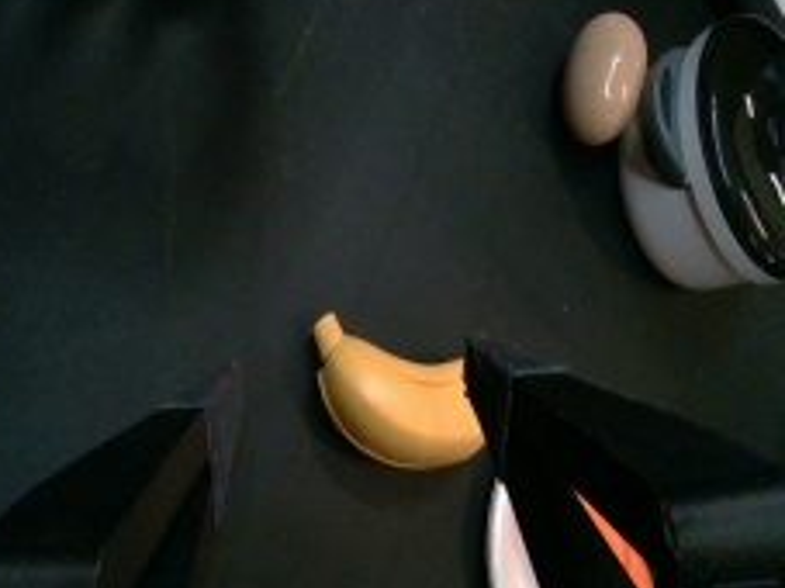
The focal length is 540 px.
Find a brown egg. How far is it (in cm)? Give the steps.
Location: (606, 74)
Edge pixels: (565, 79), (641, 79)
Apparent span = 641 - 565 = 76 px
Actual span: about 3.7 cm
Depth = focal length * actual span / apparent span = 540 * 3.7 / 76 = 26.3 cm
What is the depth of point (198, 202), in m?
0.216
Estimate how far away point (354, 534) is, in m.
0.225
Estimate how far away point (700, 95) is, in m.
0.255
